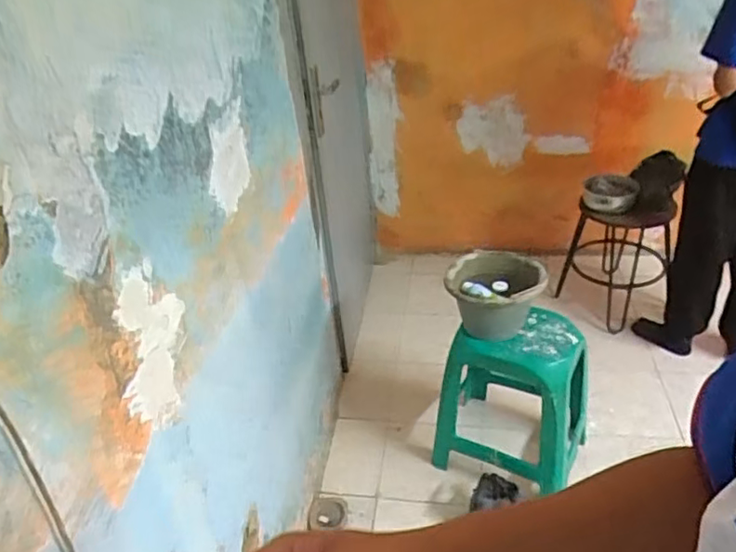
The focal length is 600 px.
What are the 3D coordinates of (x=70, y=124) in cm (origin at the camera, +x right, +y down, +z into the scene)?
(-34.6, -17.7, 68.7)

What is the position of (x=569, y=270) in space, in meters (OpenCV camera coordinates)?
(0.845, -0.021, 2.566)

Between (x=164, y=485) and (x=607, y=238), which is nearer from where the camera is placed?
(x=164, y=485)

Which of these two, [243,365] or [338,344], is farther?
[338,344]

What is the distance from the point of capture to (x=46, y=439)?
66.5cm

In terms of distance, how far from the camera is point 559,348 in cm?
157.9

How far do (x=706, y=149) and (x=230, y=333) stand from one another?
153.1 centimetres

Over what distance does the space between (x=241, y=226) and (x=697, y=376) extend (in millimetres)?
1743

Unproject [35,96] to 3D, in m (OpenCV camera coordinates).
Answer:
(-0.359, -0.194, 0.637)

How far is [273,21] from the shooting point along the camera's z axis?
1412 millimetres

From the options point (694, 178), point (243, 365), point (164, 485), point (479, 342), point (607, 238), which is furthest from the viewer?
point (607, 238)

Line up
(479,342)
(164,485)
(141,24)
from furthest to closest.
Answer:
(479,342)
(164,485)
(141,24)

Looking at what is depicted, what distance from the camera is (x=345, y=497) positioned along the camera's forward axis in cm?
178.1

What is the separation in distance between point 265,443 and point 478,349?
0.611 meters

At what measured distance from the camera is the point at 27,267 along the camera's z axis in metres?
0.630

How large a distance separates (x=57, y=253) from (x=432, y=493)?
1439 mm

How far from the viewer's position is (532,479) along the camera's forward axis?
169.6cm

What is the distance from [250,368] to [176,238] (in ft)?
1.446

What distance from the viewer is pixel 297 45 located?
1559 mm

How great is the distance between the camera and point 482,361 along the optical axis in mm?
1596

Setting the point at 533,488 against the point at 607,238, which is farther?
the point at 607,238

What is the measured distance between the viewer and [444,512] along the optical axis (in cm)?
174.5

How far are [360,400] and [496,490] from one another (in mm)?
620
